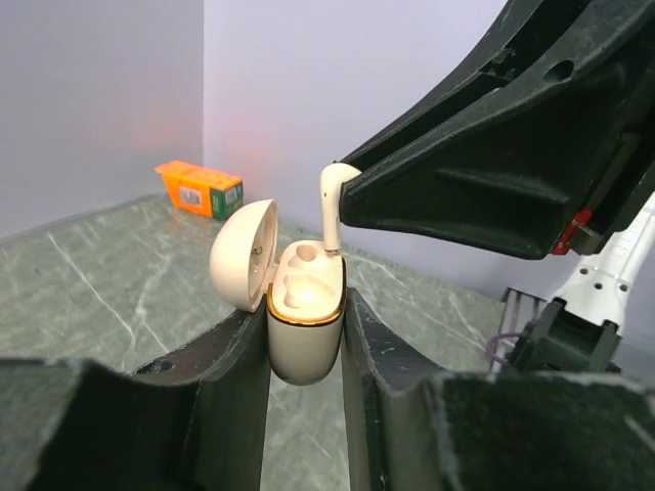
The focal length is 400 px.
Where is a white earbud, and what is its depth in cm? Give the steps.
Location: (340, 173)
Edges: (323, 237), (343, 162)
Span in pixels = √((343 − 323)² + (237 − 162)²) = 78 px
Physical span ≈ 2.7 cm
Distance from the camera = focal length × physical span ÷ span in pixels = 400 × 2.7 ÷ 78 = 13.8 cm
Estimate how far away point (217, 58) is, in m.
0.816
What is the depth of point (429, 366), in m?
0.078
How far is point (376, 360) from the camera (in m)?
0.081
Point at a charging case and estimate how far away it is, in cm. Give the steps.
Location: (303, 286)
Edges: (236, 211), (336, 353)
Span in pixels = √((336 − 236)² + (353 − 211)²) = 174 px
Physical span ≈ 5.1 cm
Distance from the camera = focal length × physical span ÷ span in pixels = 400 × 5.1 ÷ 174 = 11.7 cm
